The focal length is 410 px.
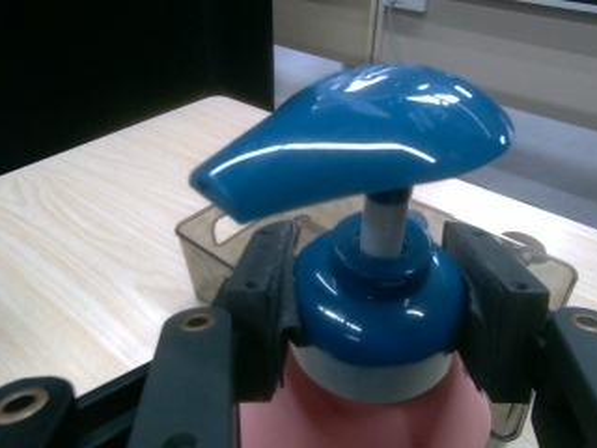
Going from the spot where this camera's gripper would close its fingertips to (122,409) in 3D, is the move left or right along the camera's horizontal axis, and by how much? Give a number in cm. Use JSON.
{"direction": "left", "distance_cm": 4.4}

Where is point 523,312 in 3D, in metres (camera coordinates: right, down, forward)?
(0.038, 0.015, 0.066)

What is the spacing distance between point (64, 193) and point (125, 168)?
0.246ft

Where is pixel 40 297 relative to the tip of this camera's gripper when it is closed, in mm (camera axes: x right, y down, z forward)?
(-241, 58, 257)

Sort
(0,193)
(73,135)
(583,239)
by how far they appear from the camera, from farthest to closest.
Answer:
1. (73,135)
2. (0,193)
3. (583,239)

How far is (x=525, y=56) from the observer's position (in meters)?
1.35

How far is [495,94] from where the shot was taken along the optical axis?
4.850 ft

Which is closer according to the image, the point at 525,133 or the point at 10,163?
the point at 10,163

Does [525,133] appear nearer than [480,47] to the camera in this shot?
No

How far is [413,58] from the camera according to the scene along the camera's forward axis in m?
1.60

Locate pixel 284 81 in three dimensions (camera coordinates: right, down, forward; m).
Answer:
(-0.082, -0.887, 2.529)

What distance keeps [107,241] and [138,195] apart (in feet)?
0.27

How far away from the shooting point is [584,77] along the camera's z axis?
4.178 ft

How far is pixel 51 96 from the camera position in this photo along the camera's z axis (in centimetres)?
107.9

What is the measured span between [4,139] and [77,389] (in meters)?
0.96

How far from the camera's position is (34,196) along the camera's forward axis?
487 millimetres

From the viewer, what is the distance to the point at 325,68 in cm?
270.5

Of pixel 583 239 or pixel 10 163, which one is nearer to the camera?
pixel 583 239

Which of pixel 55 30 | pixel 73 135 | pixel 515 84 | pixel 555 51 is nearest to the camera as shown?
pixel 55 30

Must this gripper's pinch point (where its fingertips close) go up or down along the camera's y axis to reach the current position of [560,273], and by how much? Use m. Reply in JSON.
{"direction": "down", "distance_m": 0.030}

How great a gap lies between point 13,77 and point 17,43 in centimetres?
7.6

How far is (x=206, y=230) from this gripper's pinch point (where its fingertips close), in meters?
0.25

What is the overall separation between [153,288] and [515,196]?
1571mm

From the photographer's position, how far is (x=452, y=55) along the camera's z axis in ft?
4.92

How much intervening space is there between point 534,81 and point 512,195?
44.6cm

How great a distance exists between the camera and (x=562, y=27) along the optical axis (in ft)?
4.07

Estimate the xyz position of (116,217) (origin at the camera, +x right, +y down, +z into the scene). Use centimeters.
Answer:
(-19.6, -0.7, 45.5)
